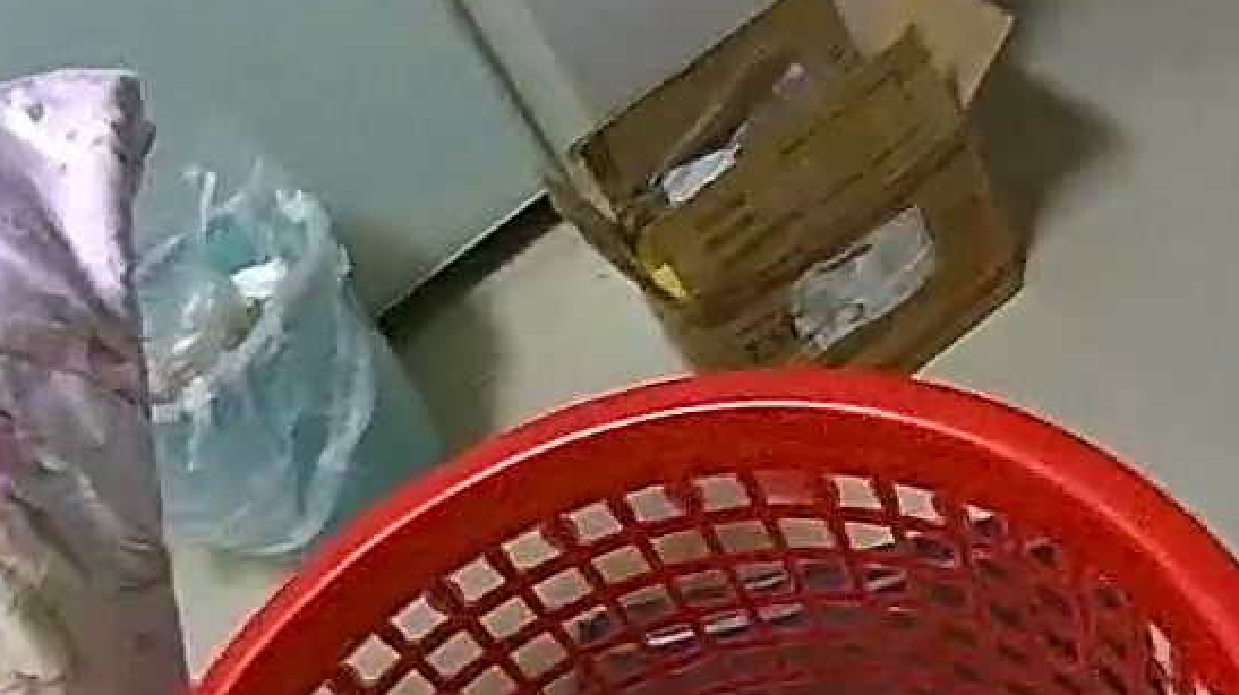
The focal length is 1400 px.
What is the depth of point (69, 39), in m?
1.038
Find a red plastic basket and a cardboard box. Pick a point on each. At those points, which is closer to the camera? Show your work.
Red plastic basket: pixel (841, 612), depth ≈ 26.0 cm
Cardboard box: pixel (802, 202), depth ≈ 98.6 cm
Depths: 26.0 < 98.6
Answer: red plastic basket
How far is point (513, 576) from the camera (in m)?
0.254
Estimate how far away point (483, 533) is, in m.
0.249
